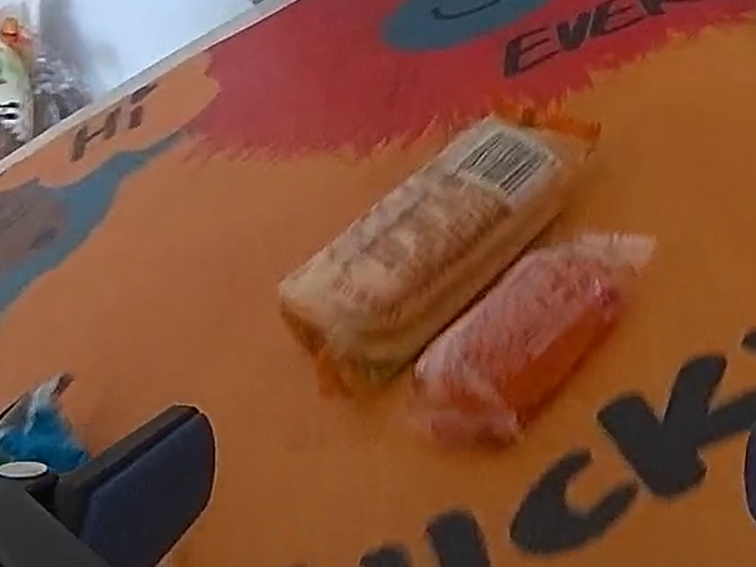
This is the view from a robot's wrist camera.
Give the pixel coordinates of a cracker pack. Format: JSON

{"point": [441, 235]}

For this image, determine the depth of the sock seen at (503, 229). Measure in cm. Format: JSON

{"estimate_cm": null}

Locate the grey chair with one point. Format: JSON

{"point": null}

